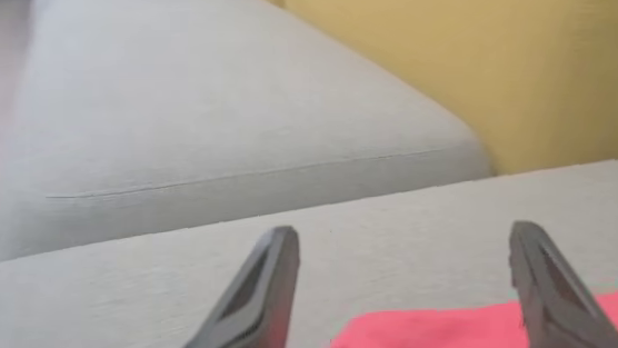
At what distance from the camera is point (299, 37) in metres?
1.063

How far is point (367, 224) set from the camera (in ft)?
1.339

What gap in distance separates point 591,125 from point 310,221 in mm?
433

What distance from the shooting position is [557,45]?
0.621 m

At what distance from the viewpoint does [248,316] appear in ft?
0.269

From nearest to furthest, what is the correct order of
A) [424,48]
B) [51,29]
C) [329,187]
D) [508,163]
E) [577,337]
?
[577,337]
[329,187]
[508,163]
[424,48]
[51,29]

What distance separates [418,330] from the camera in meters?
0.195

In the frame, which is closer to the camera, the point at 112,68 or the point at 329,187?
the point at 329,187

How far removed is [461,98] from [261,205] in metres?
0.377

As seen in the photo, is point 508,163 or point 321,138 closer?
point 321,138

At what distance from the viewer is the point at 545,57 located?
637mm

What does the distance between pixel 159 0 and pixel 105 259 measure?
102.9 centimetres

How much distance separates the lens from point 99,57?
0.843 metres

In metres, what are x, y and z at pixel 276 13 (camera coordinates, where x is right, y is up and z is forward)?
(-0.071, 0.369, 1.296)

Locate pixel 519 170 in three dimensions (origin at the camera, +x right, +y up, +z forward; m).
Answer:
(0.284, 0.005, 0.702)

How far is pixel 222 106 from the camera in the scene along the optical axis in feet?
2.200

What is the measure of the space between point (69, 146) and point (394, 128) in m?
0.352

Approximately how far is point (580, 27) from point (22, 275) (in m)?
0.594

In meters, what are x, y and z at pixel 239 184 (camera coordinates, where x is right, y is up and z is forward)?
(-0.069, -0.011, 0.577)

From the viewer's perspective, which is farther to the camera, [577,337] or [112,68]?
[112,68]

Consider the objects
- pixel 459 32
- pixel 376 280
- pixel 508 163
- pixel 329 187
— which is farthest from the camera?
pixel 459 32

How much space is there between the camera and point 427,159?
0.648 m

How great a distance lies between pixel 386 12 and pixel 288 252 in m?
0.962
